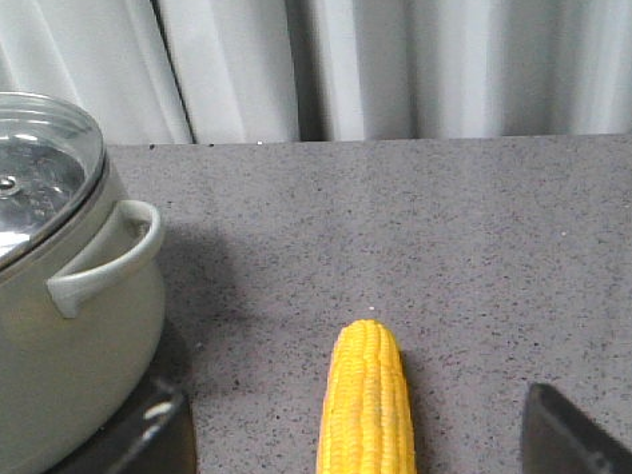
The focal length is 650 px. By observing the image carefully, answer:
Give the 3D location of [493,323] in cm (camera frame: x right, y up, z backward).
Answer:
(11.8, -5.8, -42.6)

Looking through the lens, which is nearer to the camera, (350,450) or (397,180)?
(350,450)

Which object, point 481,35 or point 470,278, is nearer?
point 470,278

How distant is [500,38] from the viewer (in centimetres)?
58.5

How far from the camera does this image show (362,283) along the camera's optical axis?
18.77 inches

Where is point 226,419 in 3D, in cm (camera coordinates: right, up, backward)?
(-5.3, -10.9, -39.3)

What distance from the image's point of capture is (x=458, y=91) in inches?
24.66

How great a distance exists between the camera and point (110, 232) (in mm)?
355

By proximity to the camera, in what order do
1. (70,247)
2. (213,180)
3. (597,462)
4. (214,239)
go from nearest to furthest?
(597,462)
(70,247)
(214,239)
(213,180)

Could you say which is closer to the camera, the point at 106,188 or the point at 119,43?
the point at 106,188

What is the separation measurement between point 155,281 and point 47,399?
0.332 ft

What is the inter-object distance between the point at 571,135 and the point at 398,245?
229 mm

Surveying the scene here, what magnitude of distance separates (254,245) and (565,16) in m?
0.340

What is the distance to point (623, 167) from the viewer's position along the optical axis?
21.85 inches

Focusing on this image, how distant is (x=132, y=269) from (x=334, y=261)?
0.653 ft

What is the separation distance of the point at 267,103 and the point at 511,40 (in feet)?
0.782

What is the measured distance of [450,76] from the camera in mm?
621

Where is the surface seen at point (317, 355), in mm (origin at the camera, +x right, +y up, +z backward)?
(1, -77, -424)

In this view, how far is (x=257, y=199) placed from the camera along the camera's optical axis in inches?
23.26

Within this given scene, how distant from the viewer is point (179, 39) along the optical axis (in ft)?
2.072

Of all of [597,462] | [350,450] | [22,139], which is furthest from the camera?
[22,139]

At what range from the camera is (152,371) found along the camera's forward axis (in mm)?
434
